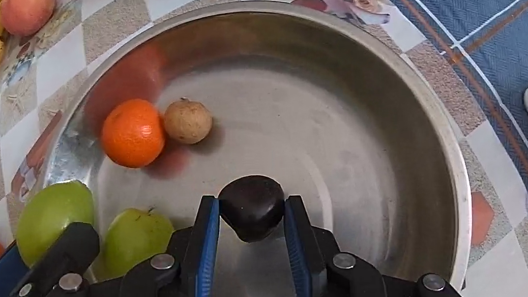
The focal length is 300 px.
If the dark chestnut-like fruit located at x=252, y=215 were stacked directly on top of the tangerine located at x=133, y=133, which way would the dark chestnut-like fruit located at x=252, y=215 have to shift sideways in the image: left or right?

Left

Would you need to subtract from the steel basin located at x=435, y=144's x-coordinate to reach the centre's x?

Yes

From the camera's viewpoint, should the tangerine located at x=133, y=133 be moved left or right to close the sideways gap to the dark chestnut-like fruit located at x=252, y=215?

Right

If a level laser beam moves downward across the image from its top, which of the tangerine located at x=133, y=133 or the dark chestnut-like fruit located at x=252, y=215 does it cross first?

The tangerine

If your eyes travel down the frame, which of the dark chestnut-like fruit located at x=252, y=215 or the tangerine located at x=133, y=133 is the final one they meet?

The dark chestnut-like fruit

